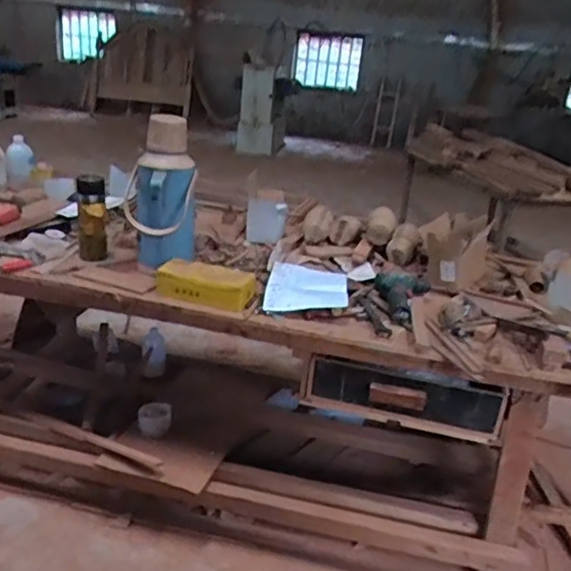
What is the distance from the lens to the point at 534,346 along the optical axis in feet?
4.333

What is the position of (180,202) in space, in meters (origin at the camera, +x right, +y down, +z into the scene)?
(-0.276, -0.216, 1.523)

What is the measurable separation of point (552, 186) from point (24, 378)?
2.330 metres

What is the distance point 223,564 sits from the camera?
5.175ft

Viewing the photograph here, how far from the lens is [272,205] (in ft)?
5.871

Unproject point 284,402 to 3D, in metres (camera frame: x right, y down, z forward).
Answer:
(-0.004, 0.416, 2.077)

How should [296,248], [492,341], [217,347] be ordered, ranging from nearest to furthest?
[492,341] → [296,248] → [217,347]

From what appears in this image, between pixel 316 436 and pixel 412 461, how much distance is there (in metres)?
0.314

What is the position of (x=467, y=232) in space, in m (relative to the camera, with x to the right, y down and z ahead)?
(0.583, -0.171, 1.871)

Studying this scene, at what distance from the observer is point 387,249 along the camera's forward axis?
173.4 cm

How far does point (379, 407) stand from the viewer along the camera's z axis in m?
1.413

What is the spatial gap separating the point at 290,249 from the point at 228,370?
825mm

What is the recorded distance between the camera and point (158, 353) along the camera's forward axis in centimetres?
228.9

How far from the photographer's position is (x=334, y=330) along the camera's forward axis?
1.404 meters

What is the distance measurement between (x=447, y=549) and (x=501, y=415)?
0.390 metres

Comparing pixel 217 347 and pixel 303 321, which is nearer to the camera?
pixel 303 321

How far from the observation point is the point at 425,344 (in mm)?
1339

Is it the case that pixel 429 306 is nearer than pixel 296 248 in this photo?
Yes

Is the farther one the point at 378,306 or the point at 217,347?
the point at 217,347

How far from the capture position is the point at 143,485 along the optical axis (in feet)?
5.184

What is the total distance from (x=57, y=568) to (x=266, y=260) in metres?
1.011

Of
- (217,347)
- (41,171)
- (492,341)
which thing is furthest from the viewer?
(217,347)

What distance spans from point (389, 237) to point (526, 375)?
639 millimetres
